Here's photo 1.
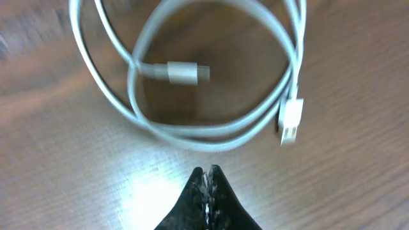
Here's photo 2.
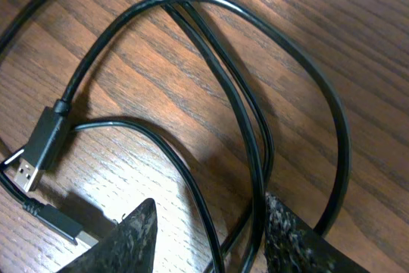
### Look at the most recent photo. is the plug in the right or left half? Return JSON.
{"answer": "left"}

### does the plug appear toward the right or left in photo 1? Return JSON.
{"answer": "right"}

